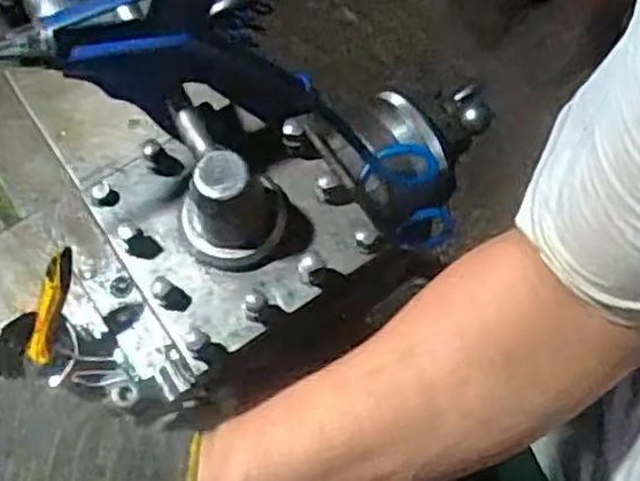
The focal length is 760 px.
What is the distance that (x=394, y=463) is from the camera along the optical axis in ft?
1.165

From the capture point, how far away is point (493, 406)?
365mm

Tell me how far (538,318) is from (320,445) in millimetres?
123

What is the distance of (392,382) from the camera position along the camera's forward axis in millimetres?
359

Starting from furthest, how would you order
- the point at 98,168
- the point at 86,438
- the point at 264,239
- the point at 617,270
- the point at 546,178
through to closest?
the point at 98,168 → the point at 264,239 → the point at 546,178 → the point at 617,270 → the point at 86,438

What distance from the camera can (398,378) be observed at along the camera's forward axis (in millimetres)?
359

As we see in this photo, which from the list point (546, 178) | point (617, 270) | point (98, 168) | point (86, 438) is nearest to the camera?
point (86, 438)

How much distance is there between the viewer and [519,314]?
1.214ft

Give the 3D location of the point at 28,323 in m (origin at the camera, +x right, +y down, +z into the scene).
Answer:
(-0.204, 0.058, 0.528)

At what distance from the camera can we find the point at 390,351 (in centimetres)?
36.9

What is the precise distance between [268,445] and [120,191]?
0.207 m

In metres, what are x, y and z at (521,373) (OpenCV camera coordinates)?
(0.097, 0.064, 0.367)

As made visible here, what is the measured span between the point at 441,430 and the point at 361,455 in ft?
0.136

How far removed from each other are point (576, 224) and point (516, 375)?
7.8 cm

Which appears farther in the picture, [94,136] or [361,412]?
[94,136]

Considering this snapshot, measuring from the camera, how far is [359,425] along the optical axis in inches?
13.76

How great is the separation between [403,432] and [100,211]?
231 millimetres

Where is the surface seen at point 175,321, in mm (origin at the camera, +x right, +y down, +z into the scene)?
(-83, 46, 432)

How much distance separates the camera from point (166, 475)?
1.011ft

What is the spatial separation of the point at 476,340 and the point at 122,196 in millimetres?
234

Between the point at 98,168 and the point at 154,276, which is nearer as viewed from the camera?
the point at 154,276

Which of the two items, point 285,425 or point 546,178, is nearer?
point 285,425

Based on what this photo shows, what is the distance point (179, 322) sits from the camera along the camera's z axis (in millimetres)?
432
